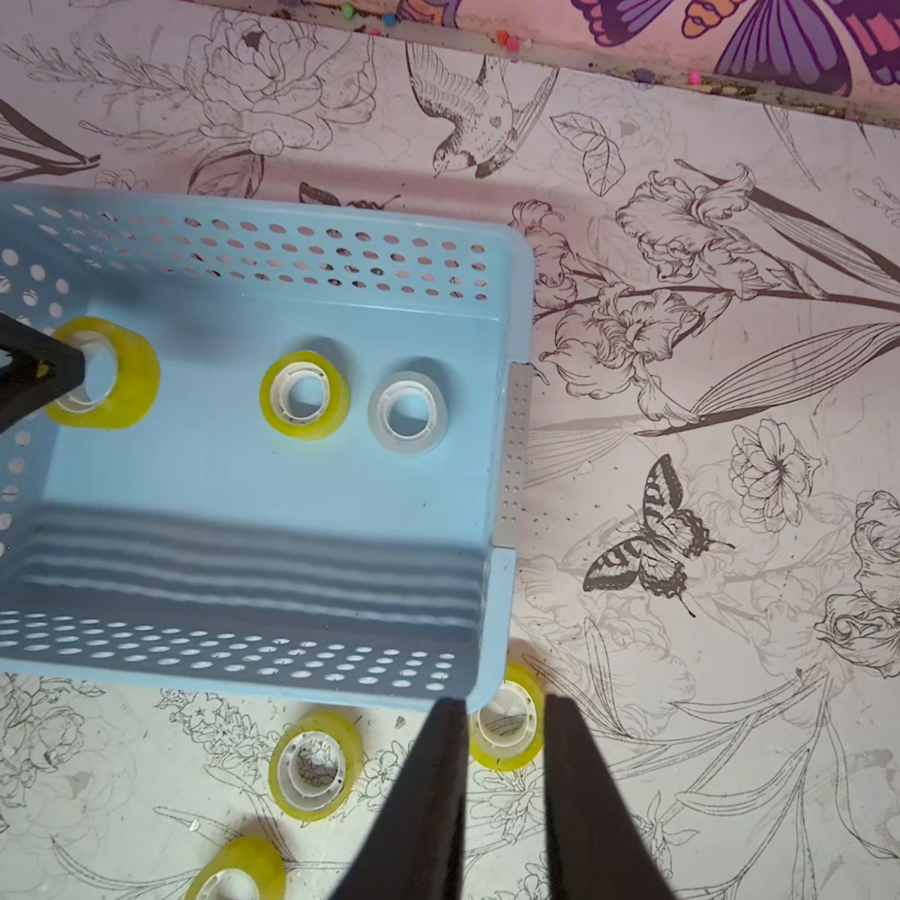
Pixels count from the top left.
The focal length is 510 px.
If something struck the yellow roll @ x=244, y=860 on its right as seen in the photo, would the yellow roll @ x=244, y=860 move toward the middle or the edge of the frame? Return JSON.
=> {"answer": "the edge"}
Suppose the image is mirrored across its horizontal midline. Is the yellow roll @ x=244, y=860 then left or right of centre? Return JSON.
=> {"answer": "left"}
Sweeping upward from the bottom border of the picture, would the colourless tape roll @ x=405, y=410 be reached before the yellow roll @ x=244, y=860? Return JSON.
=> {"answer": "no"}
